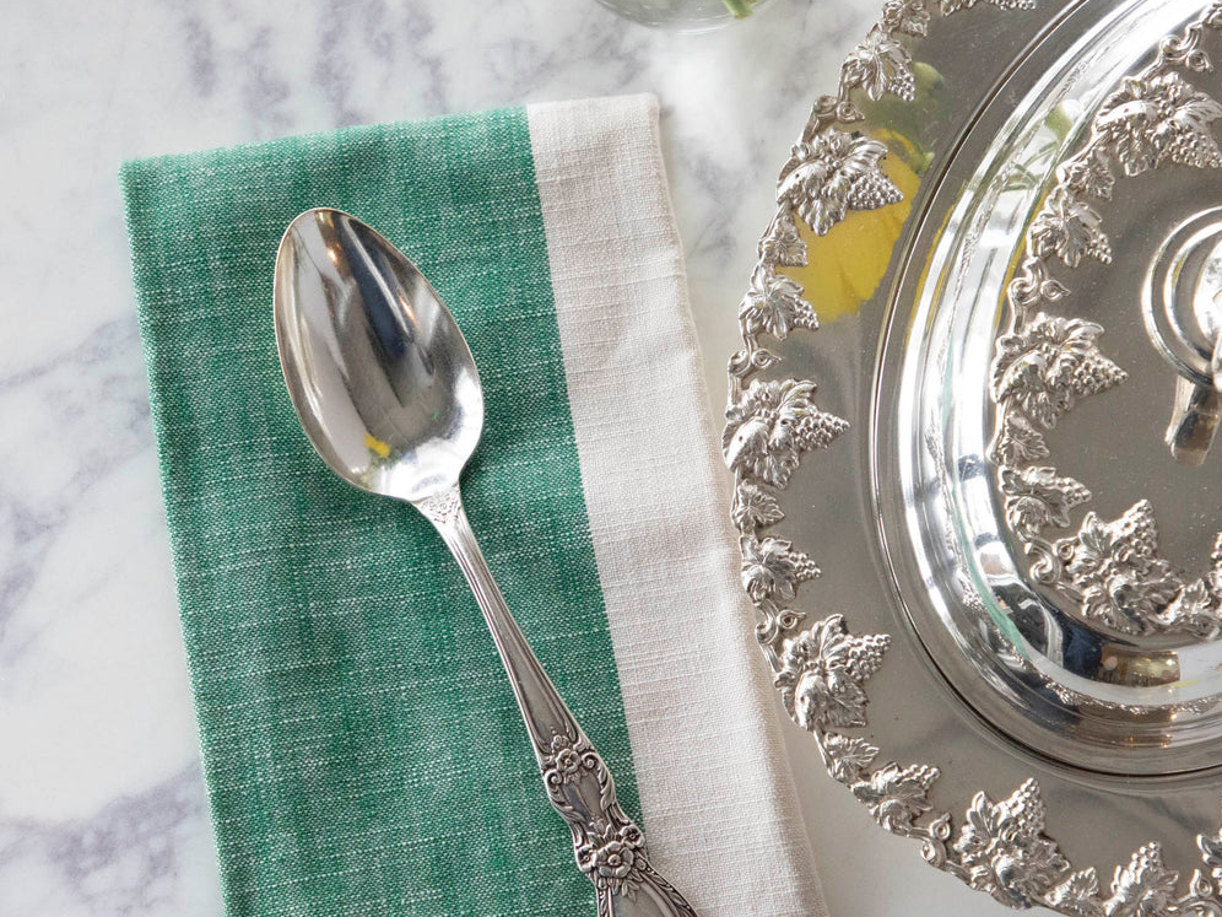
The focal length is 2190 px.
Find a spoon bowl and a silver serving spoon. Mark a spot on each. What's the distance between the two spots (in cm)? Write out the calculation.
Spoon bowl: at (373, 359), depth ≈ 53.3 cm
Silver serving spoon: at (418, 453), depth ≈ 53.4 cm
Difference across the image ≈ 2.6 cm
Depth difference = 53.4 − 53.3 = 0.1 cm
Total distance = √(difference across the image² + depth difference²) = √(2.6² + 0.1²) = 2.6 cm
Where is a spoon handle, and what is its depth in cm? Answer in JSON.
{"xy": [585, 803], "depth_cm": 52.1}
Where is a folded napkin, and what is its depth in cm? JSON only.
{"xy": [415, 689], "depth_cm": 53.1}
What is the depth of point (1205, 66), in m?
0.49
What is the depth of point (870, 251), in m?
0.50
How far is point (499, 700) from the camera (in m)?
0.53
